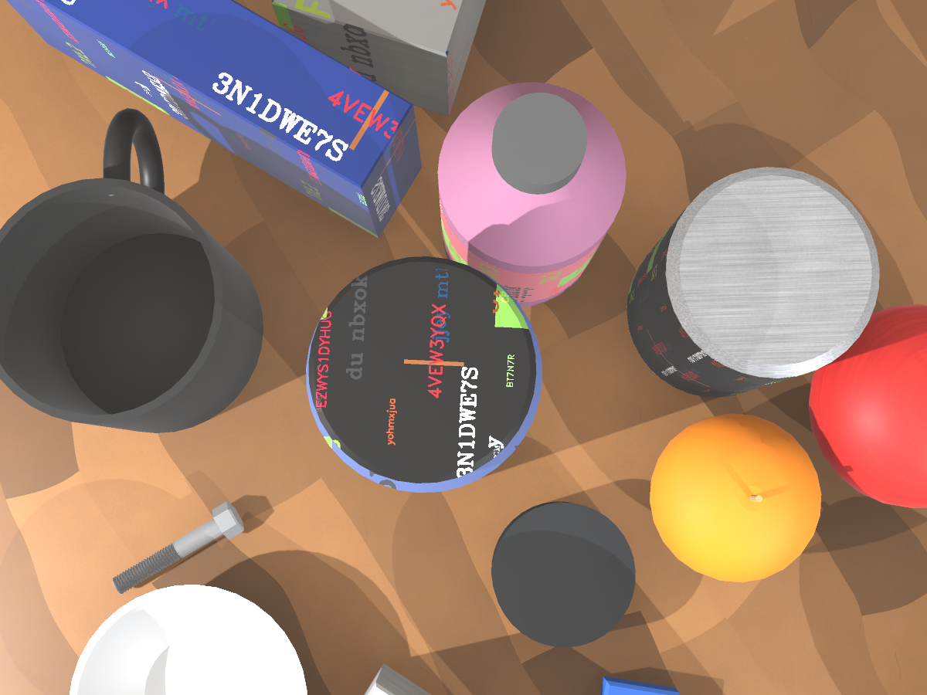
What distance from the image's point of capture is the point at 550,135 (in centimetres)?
38.7

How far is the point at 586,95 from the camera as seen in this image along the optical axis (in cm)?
54.0

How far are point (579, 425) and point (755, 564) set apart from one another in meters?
0.10

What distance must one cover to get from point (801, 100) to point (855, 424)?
0.16m

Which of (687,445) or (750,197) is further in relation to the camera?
(687,445)

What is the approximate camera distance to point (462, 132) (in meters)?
0.42

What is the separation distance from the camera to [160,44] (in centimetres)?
44.6

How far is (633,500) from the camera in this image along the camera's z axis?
1.709 feet

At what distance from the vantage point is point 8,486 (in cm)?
52.1

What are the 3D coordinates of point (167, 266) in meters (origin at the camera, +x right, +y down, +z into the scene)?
(-0.127, -0.035, 0.527)

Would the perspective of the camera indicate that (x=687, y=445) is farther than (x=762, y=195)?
Yes

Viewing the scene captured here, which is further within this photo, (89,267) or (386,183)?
(89,267)

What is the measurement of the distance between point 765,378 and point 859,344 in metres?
0.07

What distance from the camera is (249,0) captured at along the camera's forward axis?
54.4 cm

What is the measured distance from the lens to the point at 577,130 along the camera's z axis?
388mm

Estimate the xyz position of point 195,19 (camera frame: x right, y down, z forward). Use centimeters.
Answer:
(-9.8, -12.0, 44.7)

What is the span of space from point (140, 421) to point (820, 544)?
0.28m
